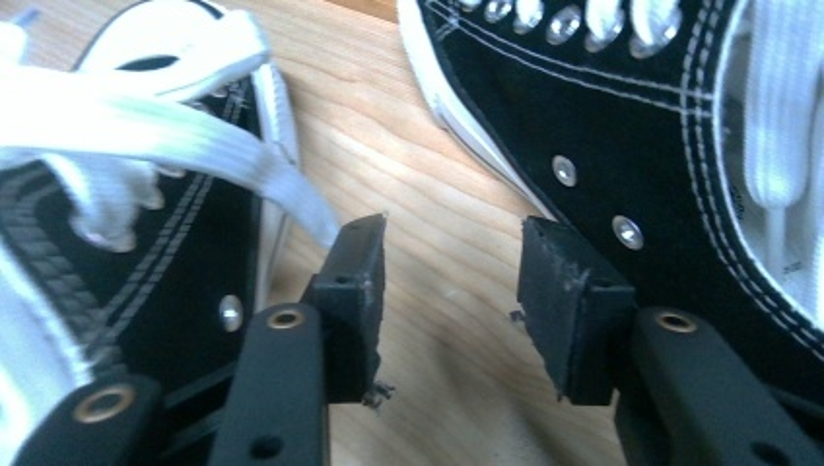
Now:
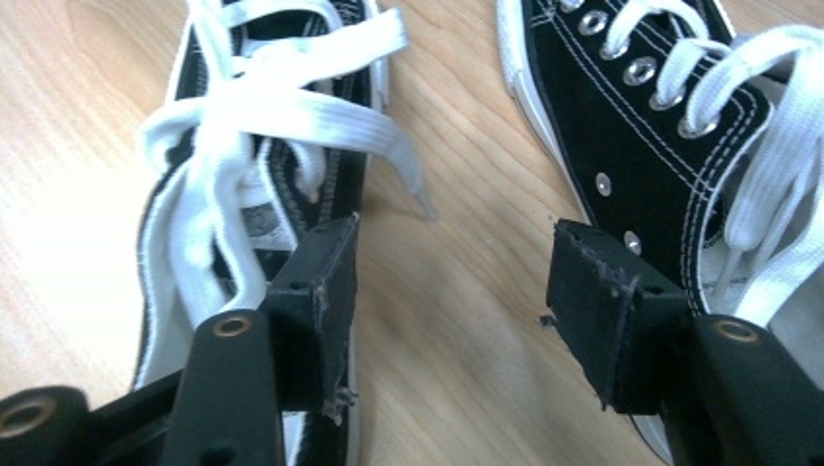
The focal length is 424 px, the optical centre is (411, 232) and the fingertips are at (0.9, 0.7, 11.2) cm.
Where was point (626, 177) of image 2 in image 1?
[589, 146]
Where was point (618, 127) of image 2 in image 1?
[559, 90]
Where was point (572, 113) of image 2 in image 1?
[504, 108]
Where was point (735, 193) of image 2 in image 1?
[742, 123]
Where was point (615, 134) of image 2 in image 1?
[557, 101]
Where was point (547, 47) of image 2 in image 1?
[459, 53]
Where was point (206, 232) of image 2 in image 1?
out of view
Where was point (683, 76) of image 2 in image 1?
[614, 3]
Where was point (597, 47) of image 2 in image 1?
[510, 26]
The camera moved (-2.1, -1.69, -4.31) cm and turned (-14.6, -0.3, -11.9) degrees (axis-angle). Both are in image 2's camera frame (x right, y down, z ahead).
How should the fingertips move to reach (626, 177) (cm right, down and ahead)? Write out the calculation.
Match in image 1: (589, 146)
Lens distortion: small
Without the rotation = (589, 146) rotated by (14.6, 0.3, 11.9) degrees = (632, 69)
Disparity in y = 69 − 177 = -108 px
Pixels from centre = 69 − 232 = -163 px
Depth = (focal length × move down − pixels from centre × move ahead) ÷ disparity = (424 × (-1.69) − (-163) × (-4.31)) ÷ (-108) = (-716.56 − 702.53) ÷ (-108) = -1419.09 ÷ (-108) = 13.1 cm
Right of the camera = (x − centre x) × depth ÷ focal length = (626 − 411) × 13.1 ÷ 424 = 6.6 cm
Down from the camera = (y − centre y) × depth ÷ focal length = (177 − 232) × 13.1 ÷ 424 = -1.7 cm
Offset = (right, down, depth) − fingertips = (6.6, -1.7, 13.1) − (0.9, 0.7, 11.2) = (5.7, -2.4, 1.9) cm
Between the fingers? no
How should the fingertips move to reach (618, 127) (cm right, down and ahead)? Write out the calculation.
Match in image 1: (559, 90)
Lens distortion: small
Without the rotation = (559, 90) rotated by (14.6, 0.3, 11.9) degrees = (621, -4)
Disparity in y = -4 − 127 = -131 px
Pixels from centre = -4 − 232 = -236 px
Depth = (focal length × move down − pixels from centre × move ahead) ÷ disparity = (424 × (-1.69) − (-236) × (-4.31)) ÷ (-131) = (-716.56 − 1017.16) ÷ (-131) = -1733.72 ÷ (-131) = 13.2 cm
Right of the camera = (x − centre x) × depth ÷ focal length = (618 − 411) × 13.2 ÷ 424 = 6.4 cm
Down from the camera = (y − centre y) × depth ÷ focal length = (127 − 232) × 13.2 ÷ 424 = -3.3 cm
Offset = (right, down, depth) − fingertips = (6.4, -3.3, 13.2) − (0.9, 0.7, 11.2) = (5.5, -4.0, 2.0) cm
Between the fingers? no
